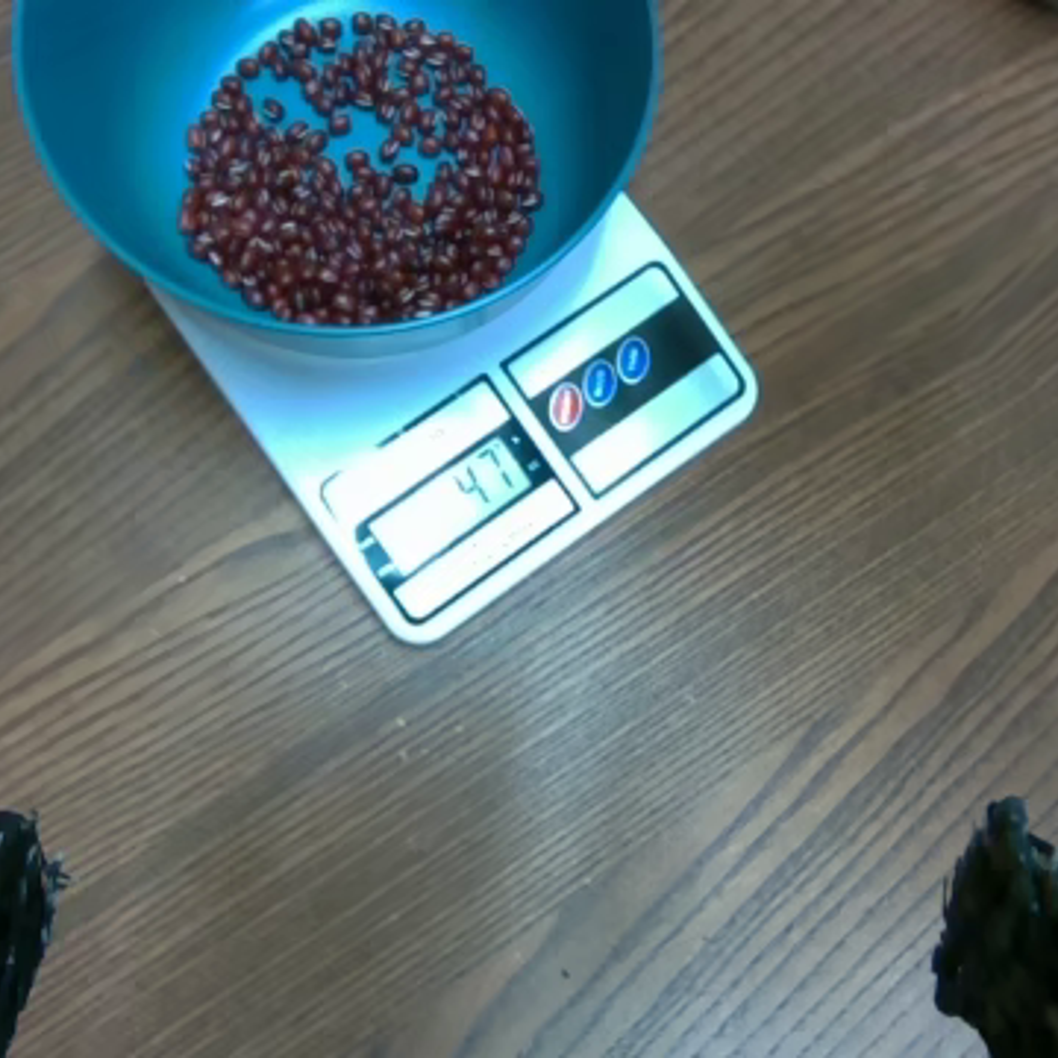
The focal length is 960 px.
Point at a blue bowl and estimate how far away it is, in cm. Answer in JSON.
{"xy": [121, 60], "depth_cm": 27.6}
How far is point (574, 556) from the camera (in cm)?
33.0
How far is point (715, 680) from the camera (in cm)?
32.7
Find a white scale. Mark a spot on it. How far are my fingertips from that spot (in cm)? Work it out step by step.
Where the fingertips would meet: at (506, 870), depth: about 9.5 cm
White scale: at (462, 451), depth: about 31.4 cm
Ahead = object depth - fingertip depth = 31.4 - 9.5 = 21.9 cm
Right of the fingertips: about -1.7 cm
Down from the fingertips: about -6.0 cm
Total distance = sqrt(ahead^2 + right^2 + down^2) = sqrt(21.9^2 + (-1.7)^2 + (-6.0)^2) = 22.8 cm
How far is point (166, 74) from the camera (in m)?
0.294
